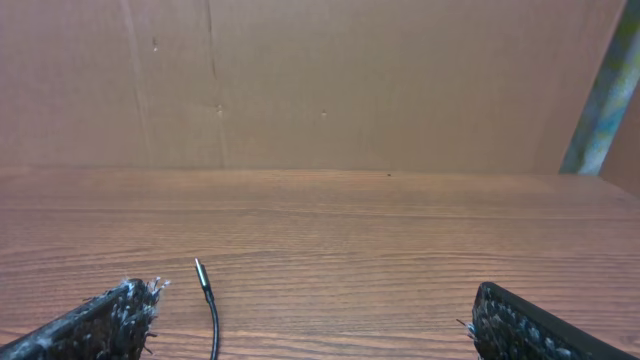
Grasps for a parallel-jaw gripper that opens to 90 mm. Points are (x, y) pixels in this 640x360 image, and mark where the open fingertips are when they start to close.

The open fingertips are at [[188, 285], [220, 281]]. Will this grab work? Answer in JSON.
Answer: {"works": true}

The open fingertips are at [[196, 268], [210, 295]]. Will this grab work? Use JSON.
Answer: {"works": false, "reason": "finger_hits_object"}

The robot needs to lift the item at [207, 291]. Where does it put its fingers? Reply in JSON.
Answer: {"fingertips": [[192, 296], [221, 286]]}

